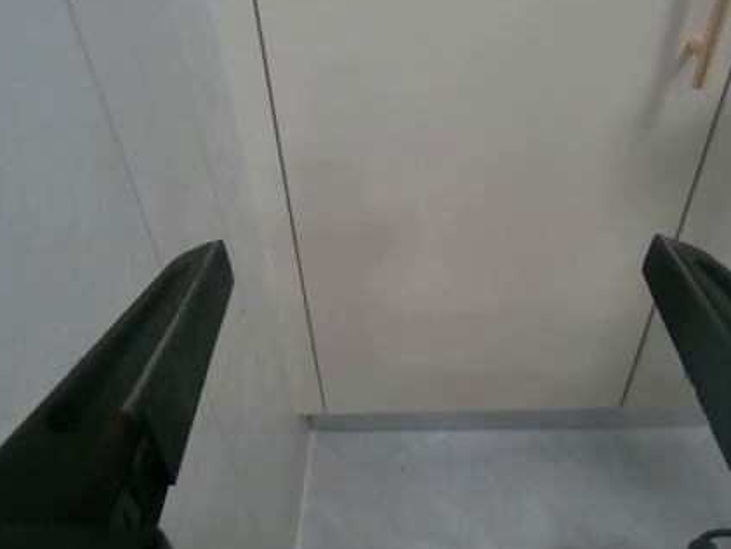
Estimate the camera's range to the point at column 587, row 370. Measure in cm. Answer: Estimated at 68.7 cm.
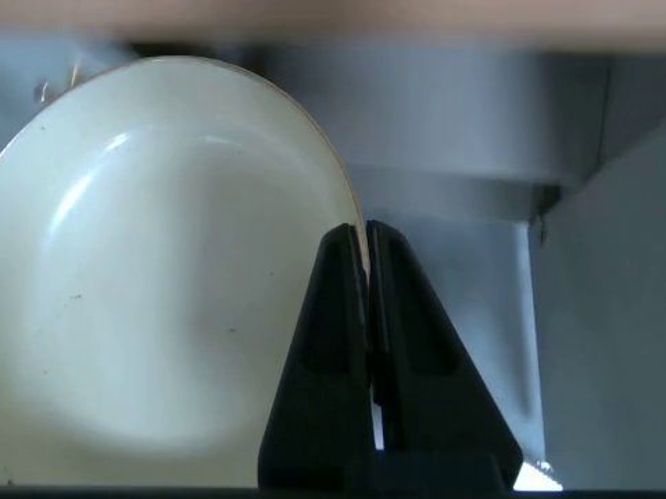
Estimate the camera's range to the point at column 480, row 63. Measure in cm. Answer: Estimated at 54.6 cm.
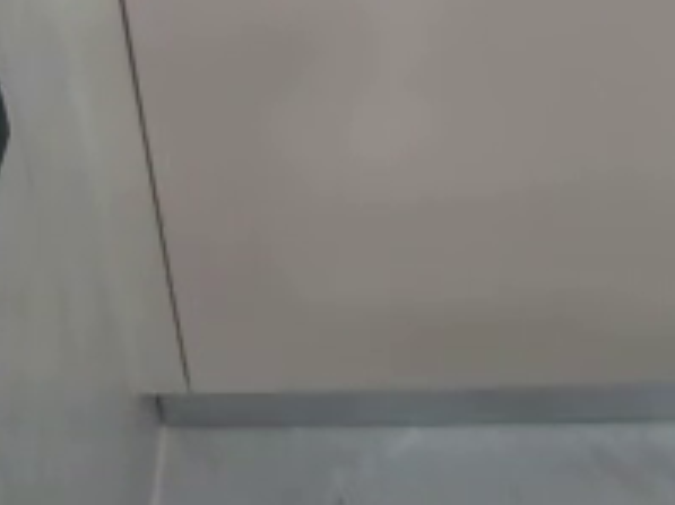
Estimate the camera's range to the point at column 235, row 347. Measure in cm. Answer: Estimated at 71.2 cm.
